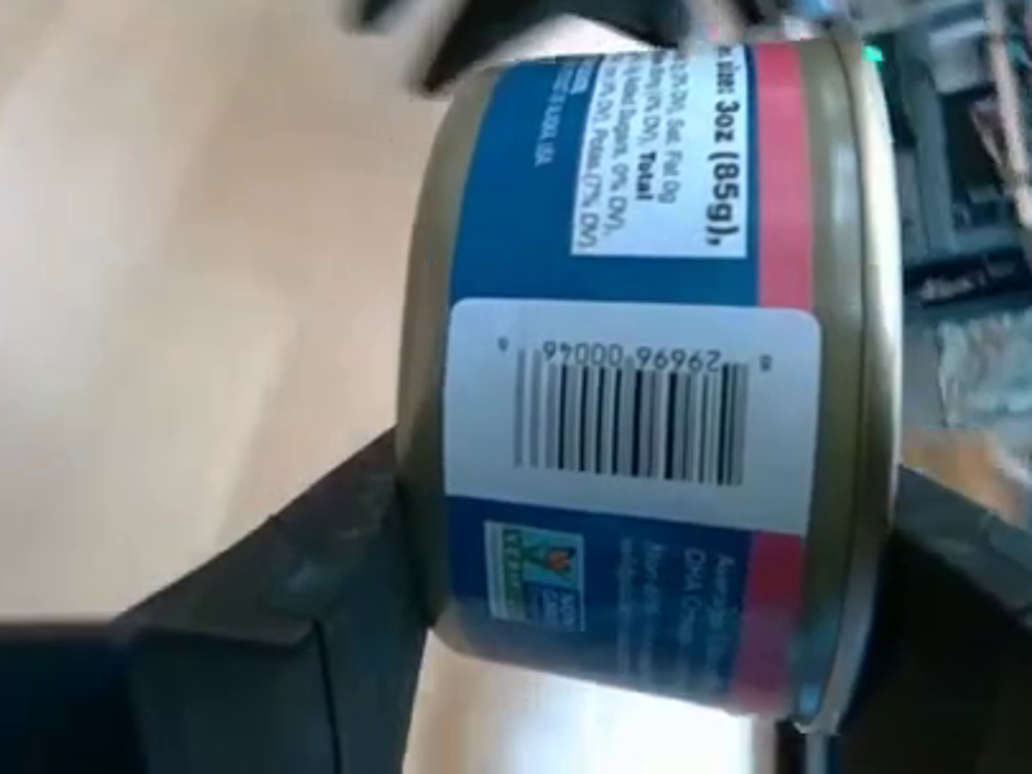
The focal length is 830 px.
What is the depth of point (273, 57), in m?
0.27
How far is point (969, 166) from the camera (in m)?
3.25
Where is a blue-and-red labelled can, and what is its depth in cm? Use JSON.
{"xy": [648, 421], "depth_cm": 7.4}
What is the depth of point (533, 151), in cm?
8.3
